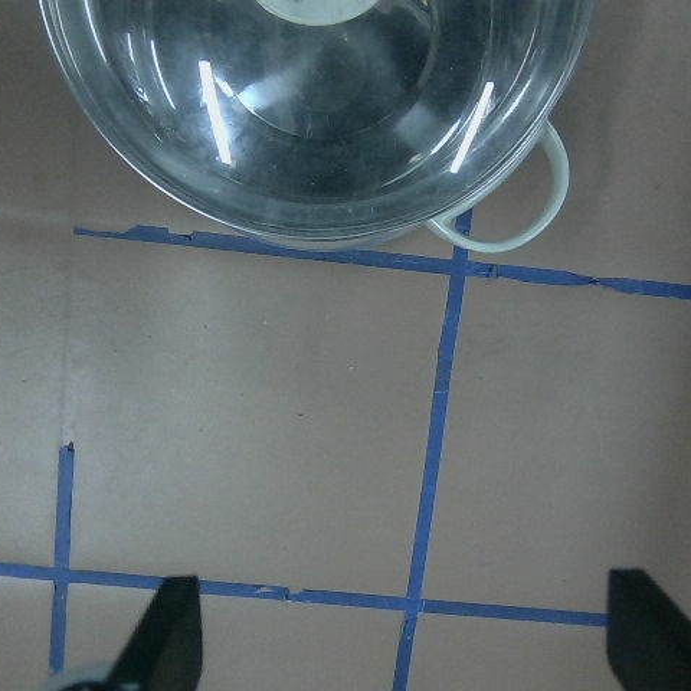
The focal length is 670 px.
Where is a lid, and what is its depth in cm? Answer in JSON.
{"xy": [328, 121], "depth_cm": 39.5}
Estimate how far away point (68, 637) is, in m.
0.467
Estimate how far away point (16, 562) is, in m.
0.458
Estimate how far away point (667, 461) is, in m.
0.465
